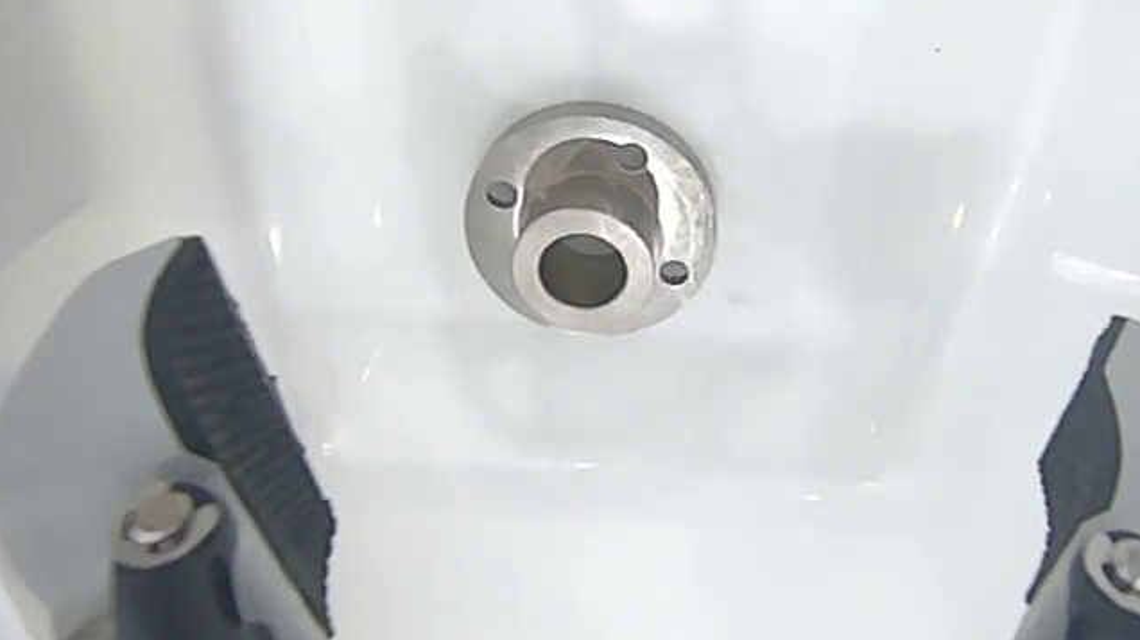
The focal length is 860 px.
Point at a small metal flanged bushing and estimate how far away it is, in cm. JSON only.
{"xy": [588, 212], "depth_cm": 17.0}
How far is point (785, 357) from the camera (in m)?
0.22
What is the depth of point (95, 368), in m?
0.09
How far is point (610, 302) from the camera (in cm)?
18.2
